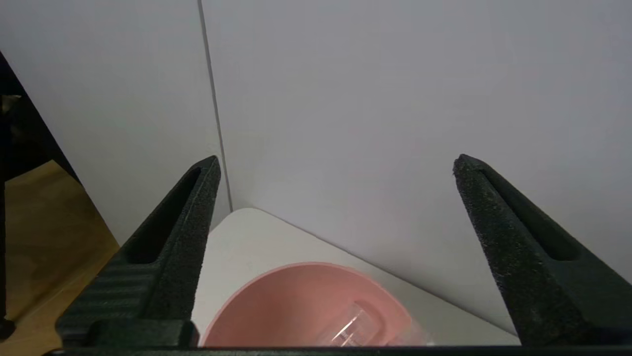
distance from camera to the pink bowl seen at [276, 306]:
25 centimetres.
the surface at [455, 125] depth estimate:
21 centimetres.
camera depth of the surface at [473, 107]:
20 centimetres.
